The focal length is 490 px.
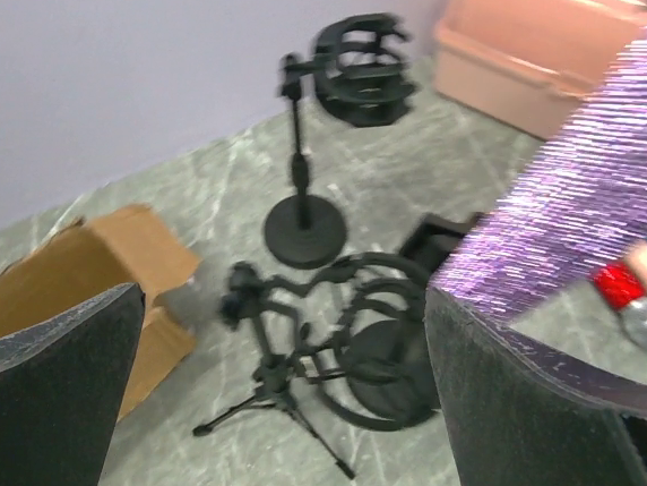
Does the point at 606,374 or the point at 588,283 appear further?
the point at 588,283

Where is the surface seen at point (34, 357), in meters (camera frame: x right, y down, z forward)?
(-0.053, 0.021, 0.087)

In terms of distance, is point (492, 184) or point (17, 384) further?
point (492, 184)

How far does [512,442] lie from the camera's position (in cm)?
8.9

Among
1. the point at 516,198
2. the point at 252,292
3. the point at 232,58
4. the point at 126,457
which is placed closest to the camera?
the point at 516,198

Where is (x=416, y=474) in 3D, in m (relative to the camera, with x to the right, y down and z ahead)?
(0.094, 0.233, 0.497)

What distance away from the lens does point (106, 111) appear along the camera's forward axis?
2.021ft

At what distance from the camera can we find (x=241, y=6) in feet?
1.976

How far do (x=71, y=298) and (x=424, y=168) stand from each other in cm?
49.0

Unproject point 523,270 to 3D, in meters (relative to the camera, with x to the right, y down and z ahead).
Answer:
(0.069, 0.009, 0.171)

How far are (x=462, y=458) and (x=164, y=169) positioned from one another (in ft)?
2.180

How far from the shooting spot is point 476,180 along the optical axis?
2.267ft

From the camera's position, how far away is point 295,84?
1.337 ft

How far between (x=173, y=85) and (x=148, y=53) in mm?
57

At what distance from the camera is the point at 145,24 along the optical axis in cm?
56.0

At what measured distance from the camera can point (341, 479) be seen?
1.619 feet

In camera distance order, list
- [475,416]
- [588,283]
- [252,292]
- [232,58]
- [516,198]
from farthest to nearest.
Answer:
[232,58] > [588,283] > [252,292] > [516,198] > [475,416]

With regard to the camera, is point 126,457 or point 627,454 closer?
point 627,454

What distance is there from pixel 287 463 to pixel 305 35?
55.1cm

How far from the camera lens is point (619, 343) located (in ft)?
1.861

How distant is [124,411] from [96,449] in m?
0.371

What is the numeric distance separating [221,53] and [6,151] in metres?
0.297

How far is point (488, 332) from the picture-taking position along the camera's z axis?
105mm
